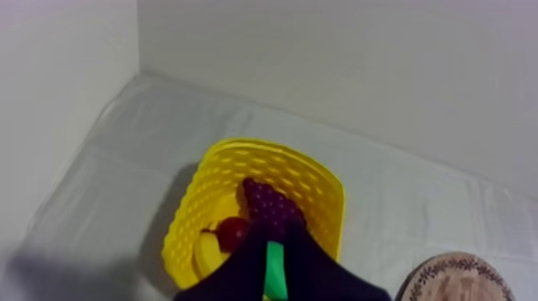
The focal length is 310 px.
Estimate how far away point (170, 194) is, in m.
0.478
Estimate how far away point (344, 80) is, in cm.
57.9
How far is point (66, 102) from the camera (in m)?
0.430
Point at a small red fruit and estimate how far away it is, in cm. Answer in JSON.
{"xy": [231, 233], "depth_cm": 41.3}
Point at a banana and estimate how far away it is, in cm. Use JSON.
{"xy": [206, 254], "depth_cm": 39.1}
